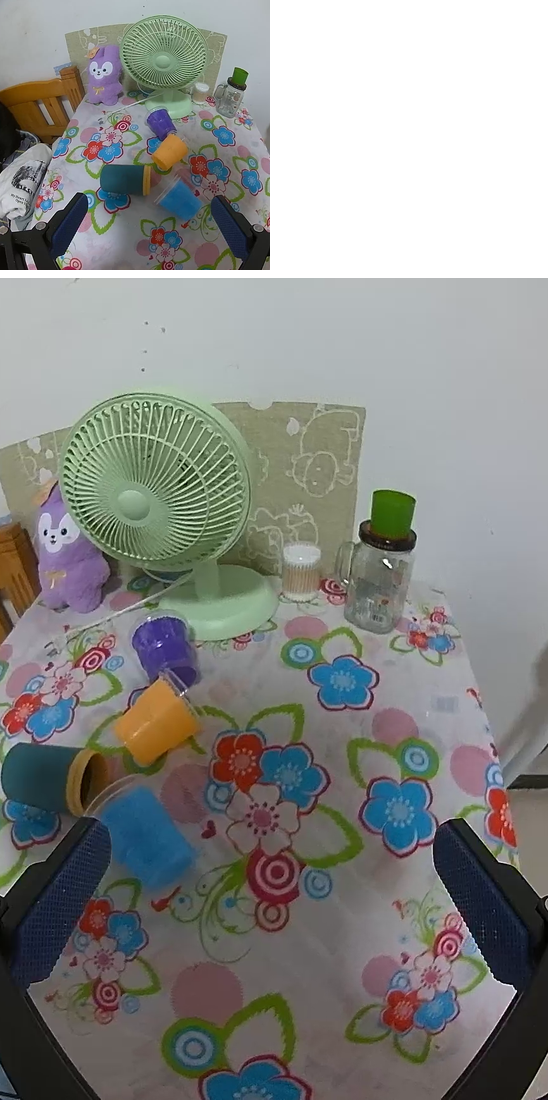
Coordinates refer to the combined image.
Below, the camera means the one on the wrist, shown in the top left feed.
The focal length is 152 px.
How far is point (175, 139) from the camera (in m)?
0.358
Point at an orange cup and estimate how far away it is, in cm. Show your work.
Location: (169, 152)
Opposite edges: (160, 144), (179, 161)
Span in the image = √((179 − 160)² + (161 − 144)²) = 25 px
Real span ≈ 6.1 cm
Depth = focal length × real span ÷ span in the image = 152 × 6.1 ÷ 25 = 37.1 cm
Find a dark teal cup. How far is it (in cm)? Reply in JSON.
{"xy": [126, 180], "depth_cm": 31.3}
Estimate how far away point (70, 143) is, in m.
0.441
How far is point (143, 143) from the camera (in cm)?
44.0
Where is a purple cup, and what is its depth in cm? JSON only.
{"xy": [161, 123], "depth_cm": 41.4}
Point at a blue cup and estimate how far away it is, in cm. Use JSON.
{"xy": [178, 201], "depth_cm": 27.8}
